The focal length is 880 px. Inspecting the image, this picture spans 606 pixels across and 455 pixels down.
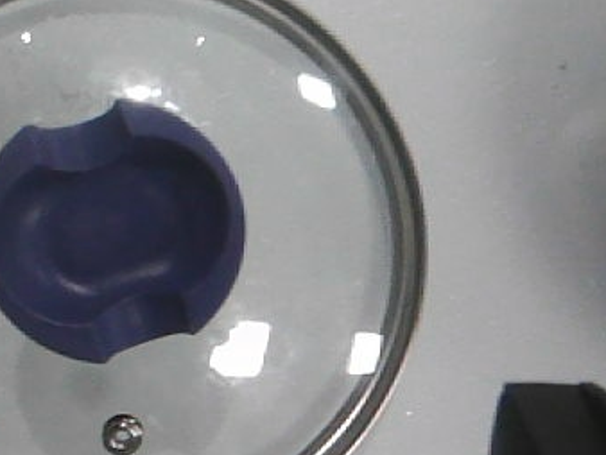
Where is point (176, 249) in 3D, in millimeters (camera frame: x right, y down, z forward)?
(-30, 5, 206)

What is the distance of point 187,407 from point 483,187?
11.0cm

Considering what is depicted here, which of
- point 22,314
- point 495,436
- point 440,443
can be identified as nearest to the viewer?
point 495,436

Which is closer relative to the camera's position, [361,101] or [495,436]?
[495,436]

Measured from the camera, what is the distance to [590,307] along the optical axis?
27.0 centimetres

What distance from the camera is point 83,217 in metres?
0.204

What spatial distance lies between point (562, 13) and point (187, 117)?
0.394ft

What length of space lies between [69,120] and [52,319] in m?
0.083

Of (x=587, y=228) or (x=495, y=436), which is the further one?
(x=587, y=228)

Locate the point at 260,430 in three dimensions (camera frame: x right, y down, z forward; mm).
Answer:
(-12, 59, 254)

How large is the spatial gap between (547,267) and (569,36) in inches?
2.83

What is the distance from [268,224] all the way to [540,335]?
0.087 m

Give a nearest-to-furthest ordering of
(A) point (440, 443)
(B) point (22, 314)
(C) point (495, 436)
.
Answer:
1. (C) point (495, 436)
2. (B) point (22, 314)
3. (A) point (440, 443)

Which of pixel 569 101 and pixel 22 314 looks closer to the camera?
pixel 22 314

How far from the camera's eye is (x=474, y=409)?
0.863 feet

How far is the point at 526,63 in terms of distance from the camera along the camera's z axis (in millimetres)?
276

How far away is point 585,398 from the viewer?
10.4 centimetres

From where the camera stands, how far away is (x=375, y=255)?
0.264m

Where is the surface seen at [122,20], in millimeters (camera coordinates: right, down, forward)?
(-54, -62, 262)

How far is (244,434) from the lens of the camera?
0.833 ft

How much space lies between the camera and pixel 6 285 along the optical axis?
19.2 centimetres

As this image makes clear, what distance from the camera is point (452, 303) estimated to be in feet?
0.872
